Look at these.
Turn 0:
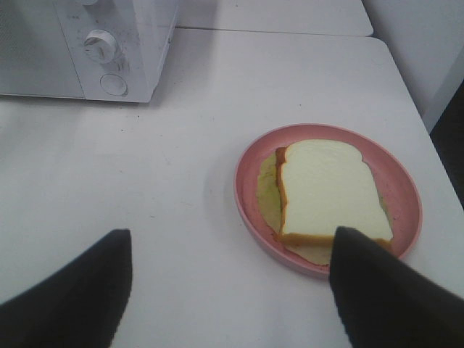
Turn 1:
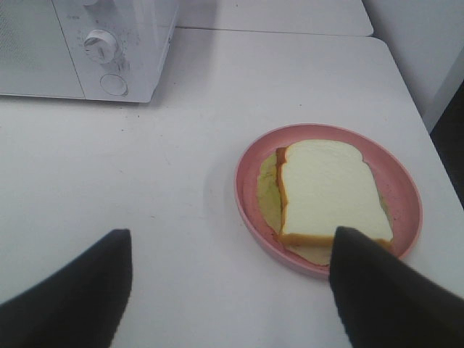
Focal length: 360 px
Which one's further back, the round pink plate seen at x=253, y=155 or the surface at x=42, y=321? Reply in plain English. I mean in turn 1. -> The round pink plate seen at x=253, y=155 sits farther back.
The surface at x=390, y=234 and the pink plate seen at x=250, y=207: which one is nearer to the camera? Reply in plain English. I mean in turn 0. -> The nearer one is the surface at x=390, y=234.
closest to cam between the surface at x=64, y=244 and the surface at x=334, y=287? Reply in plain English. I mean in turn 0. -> Looks like the surface at x=334, y=287.
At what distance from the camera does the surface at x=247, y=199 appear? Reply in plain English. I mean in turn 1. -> 417 millimetres or so.
